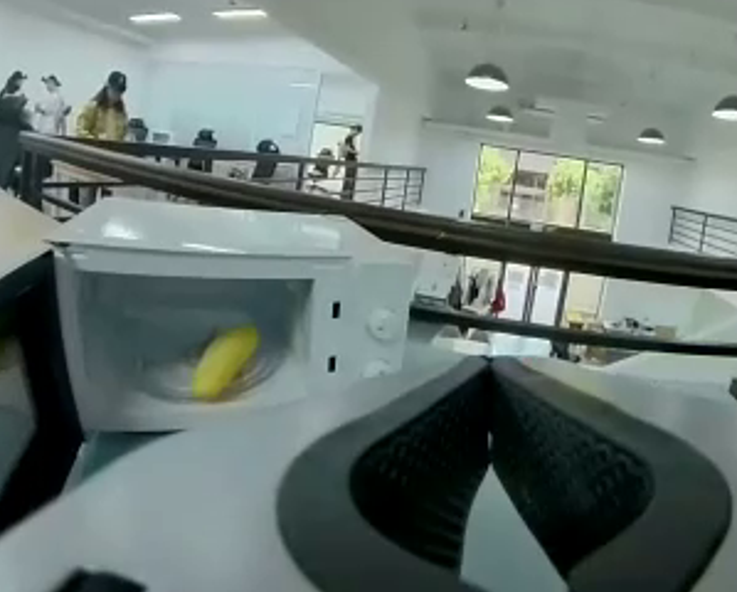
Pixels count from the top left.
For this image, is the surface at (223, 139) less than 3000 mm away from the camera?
No
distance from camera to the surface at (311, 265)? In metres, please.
0.48 m
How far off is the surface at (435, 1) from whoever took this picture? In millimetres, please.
3601 mm
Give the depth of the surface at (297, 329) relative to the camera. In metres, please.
0.59 m
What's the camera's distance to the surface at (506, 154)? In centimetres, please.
603 cm
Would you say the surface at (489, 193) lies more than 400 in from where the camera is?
No
